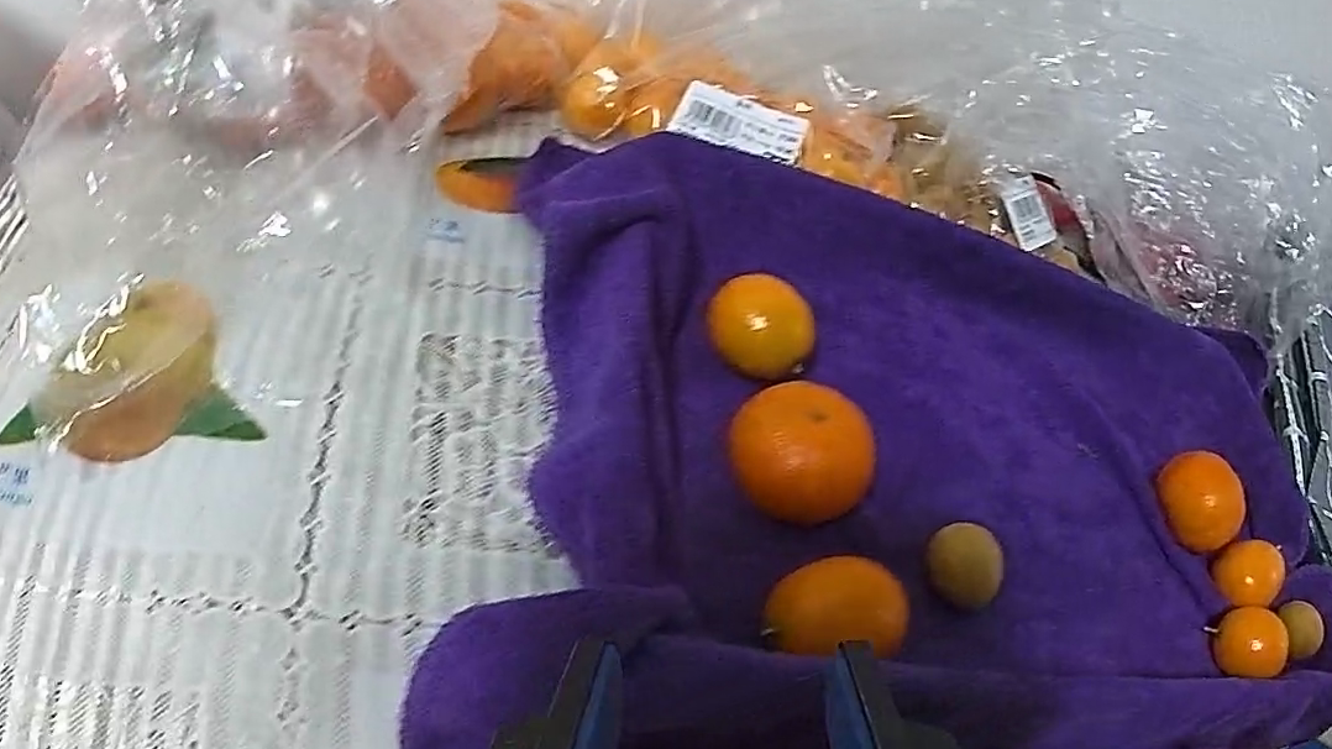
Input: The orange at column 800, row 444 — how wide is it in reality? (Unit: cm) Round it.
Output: 4 cm
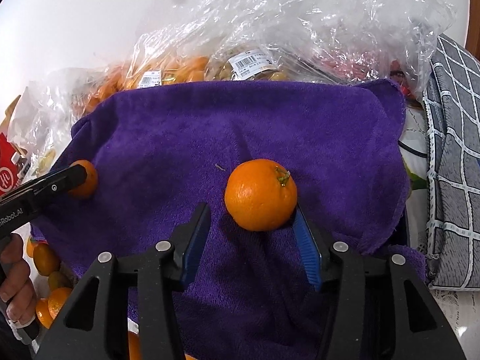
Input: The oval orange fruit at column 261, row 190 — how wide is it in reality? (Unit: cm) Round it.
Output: 4 cm
